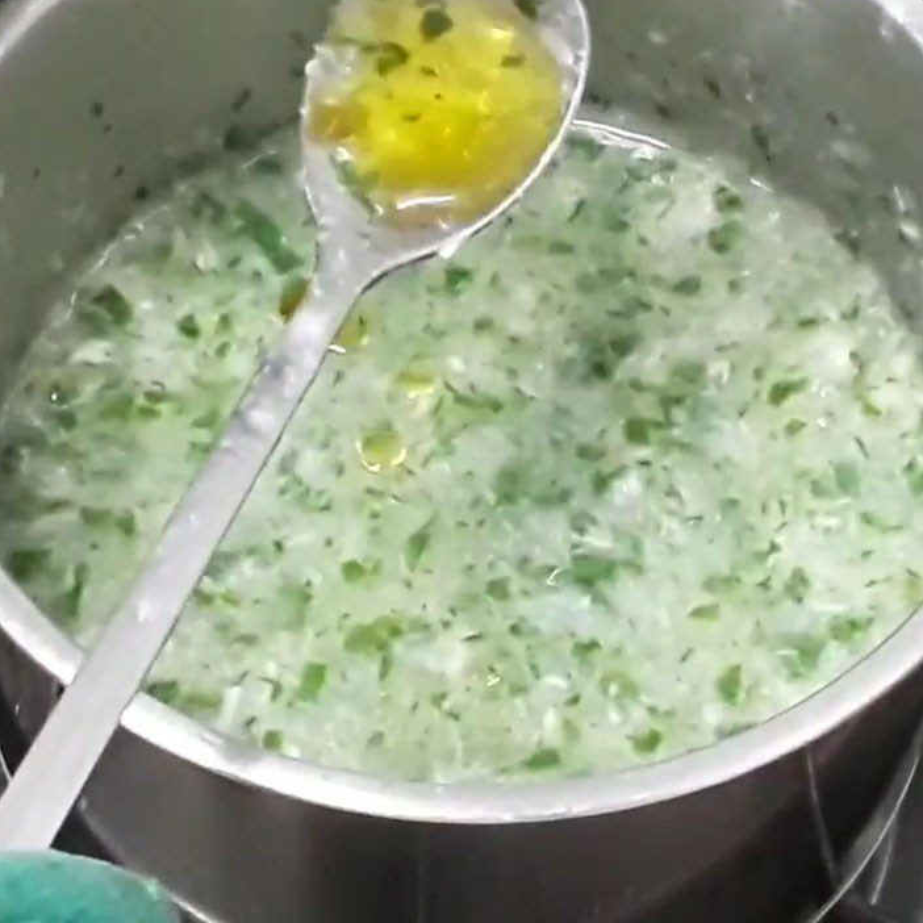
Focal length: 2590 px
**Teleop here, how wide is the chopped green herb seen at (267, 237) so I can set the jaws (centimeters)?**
~0.6 centimeters

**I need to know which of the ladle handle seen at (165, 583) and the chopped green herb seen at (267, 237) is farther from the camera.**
the chopped green herb

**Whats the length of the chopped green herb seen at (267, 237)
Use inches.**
~0.7 inches

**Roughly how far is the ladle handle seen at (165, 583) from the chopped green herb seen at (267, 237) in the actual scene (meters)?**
~0.154 meters

